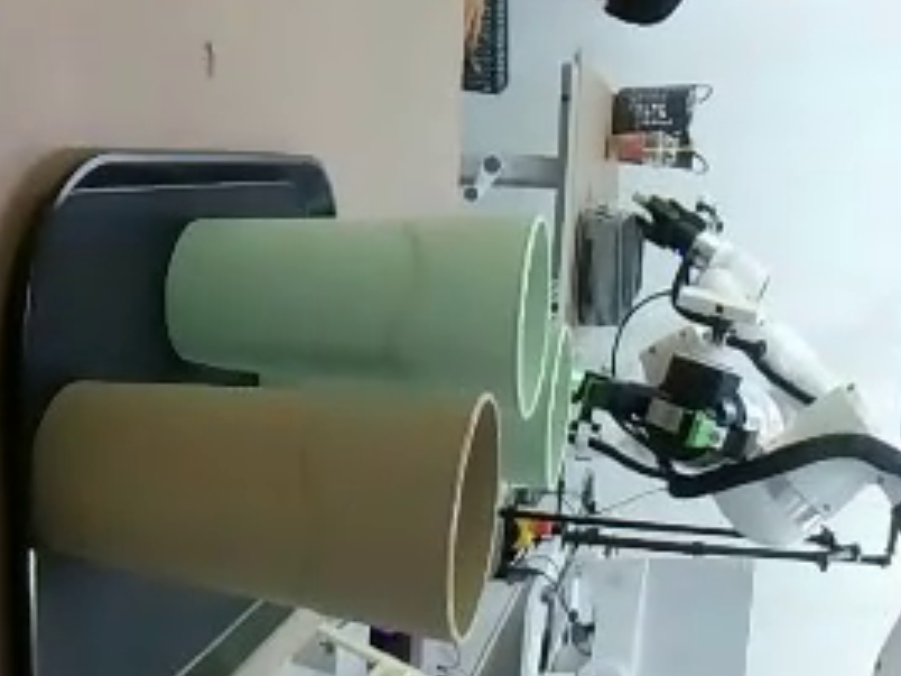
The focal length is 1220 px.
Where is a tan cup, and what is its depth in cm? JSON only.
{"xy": [344, 502], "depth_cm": 38.3}
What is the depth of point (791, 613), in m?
3.426
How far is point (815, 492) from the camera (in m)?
1.023
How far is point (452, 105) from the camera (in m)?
1.061
